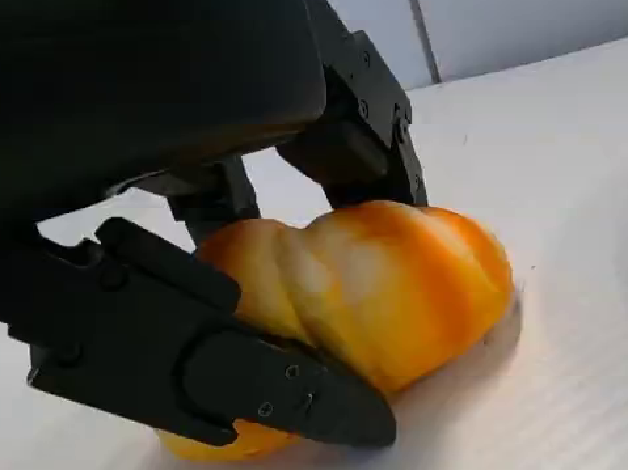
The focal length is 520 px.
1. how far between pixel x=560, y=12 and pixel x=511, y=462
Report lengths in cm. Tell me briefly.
About 36.4 centimetres, straight-line.
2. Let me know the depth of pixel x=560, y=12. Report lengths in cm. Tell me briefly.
Roughly 37.1 centimetres.
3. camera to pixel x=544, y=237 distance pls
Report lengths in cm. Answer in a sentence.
I'd estimate 18.0 centimetres.
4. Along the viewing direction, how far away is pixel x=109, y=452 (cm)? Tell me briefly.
Maybe 17.8 centimetres.
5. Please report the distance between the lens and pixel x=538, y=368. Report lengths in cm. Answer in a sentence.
The depth is 12.9 centimetres.
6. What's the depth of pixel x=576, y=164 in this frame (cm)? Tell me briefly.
22.0 centimetres, roughly.
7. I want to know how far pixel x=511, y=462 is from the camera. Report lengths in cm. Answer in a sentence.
It's 10.8 centimetres away.
